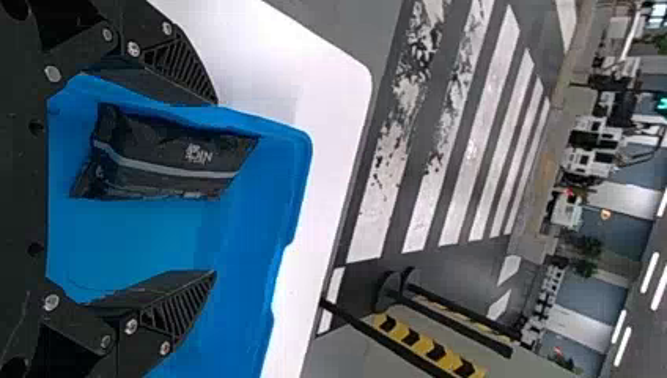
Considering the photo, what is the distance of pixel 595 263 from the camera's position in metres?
8.86

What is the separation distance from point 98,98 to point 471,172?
348.1 cm

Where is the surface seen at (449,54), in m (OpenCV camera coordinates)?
(0.797, -0.924, 2.346)

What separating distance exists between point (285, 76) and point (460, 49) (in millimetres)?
2445

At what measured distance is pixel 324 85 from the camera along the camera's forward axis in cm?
43.9

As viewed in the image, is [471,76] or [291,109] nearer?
[291,109]

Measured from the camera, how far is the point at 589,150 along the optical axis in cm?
711.1

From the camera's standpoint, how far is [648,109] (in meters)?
6.39

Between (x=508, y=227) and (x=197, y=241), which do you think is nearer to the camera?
(x=197, y=241)

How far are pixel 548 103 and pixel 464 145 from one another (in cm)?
335.2

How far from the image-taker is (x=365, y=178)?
1.96 metres

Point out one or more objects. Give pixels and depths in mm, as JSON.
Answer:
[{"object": "packet", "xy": [165, 158], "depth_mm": 252}]

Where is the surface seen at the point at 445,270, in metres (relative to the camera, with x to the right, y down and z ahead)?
(1.171, 0.862, 3.552)

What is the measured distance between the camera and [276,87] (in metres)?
0.38

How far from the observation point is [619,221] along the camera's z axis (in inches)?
331.76

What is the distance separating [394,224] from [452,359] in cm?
94.6

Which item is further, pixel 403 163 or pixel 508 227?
pixel 508 227

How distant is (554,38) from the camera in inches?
176.74
